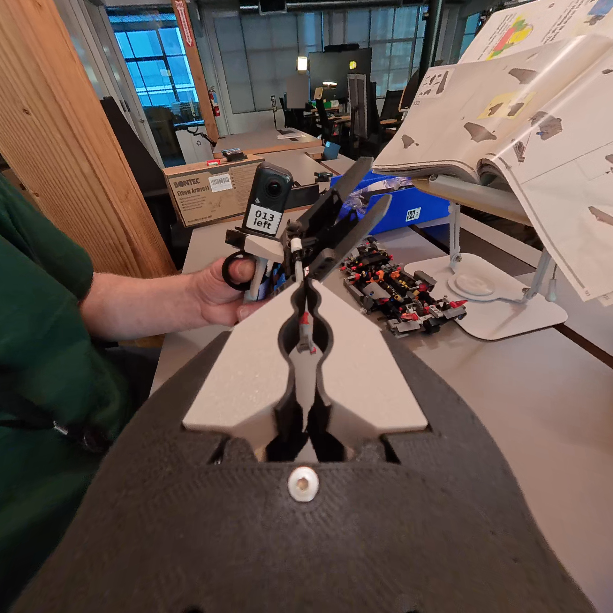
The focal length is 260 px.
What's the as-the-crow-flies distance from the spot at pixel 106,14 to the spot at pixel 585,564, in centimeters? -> 714.7 cm
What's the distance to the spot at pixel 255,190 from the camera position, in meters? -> 0.309 m
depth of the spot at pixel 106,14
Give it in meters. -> 4.134 m
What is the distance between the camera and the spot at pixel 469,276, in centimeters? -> 47.2 cm
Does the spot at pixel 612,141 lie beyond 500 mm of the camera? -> No
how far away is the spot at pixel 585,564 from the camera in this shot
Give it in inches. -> 7.8 in
